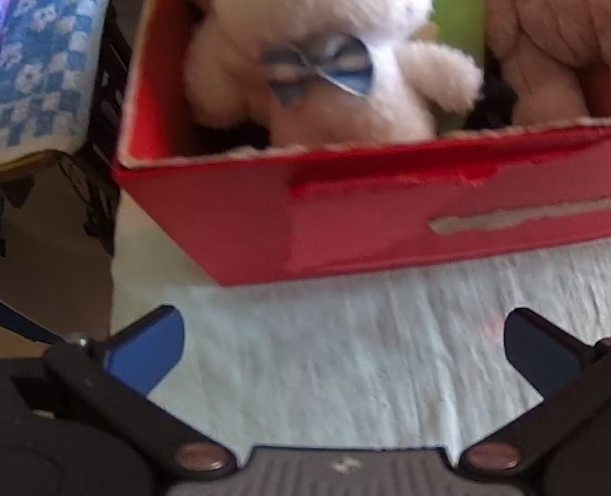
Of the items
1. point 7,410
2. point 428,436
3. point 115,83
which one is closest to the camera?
point 7,410

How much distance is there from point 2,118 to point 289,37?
33.9 centimetres

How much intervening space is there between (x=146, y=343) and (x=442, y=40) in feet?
0.545

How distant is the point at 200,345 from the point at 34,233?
30.47 inches

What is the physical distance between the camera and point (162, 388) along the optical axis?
0.851 ft

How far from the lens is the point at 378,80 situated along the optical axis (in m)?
0.171

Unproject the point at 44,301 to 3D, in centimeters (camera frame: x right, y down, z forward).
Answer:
(-49.3, 11.2, 84.7)

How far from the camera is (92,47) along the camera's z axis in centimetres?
39.3

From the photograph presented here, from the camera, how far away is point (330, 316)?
26.1 cm

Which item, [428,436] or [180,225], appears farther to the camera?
[428,436]

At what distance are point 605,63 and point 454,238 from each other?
107mm

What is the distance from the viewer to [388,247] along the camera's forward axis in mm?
228

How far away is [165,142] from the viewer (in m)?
0.189

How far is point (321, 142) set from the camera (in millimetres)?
186

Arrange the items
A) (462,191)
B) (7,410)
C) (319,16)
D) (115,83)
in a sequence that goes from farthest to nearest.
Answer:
(115,83) → (462,191) → (319,16) → (7,410)

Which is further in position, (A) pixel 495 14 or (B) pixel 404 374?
(B) pixel 404 374

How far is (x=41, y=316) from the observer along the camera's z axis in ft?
2.723

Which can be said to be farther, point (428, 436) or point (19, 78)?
point (19, 78)

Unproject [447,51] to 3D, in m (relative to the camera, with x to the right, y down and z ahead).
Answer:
(0.053, -0.074, 0.173)

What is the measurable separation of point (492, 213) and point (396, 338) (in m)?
0.089

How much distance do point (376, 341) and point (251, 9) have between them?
17.2 cm

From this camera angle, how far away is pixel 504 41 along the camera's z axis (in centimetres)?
20.2

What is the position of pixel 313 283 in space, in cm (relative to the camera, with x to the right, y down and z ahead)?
(0.4, 1.9, 26.8)
